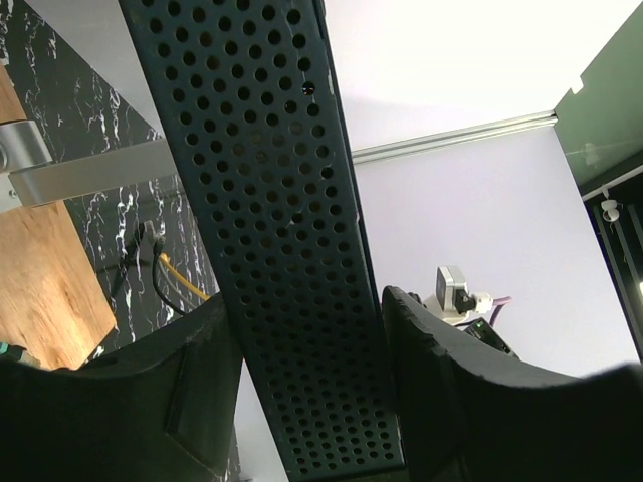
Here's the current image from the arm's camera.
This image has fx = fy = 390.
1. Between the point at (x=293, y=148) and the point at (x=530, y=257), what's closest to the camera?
the point at (x=293, y=148)
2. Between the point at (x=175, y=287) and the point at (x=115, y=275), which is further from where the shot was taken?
the point at (x=175, y=287)
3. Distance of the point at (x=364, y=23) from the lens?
0.607 metres
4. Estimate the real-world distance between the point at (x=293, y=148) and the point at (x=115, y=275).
0.520 metres
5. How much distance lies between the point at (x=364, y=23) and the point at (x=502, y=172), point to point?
0.632 metres
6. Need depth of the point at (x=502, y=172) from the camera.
1.053 metres
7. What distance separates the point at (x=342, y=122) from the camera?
0.093 metres
